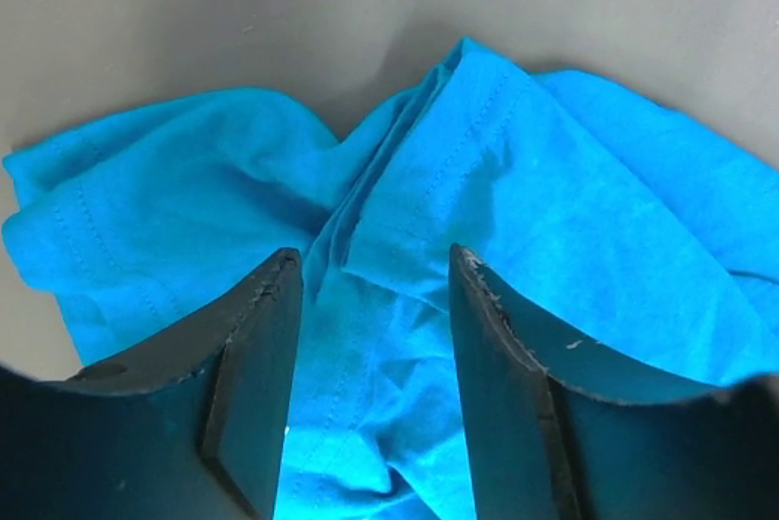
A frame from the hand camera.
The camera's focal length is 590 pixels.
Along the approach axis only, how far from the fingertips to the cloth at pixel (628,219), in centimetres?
About 2.3 cm.

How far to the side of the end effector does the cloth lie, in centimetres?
Right: 7.6 cm.

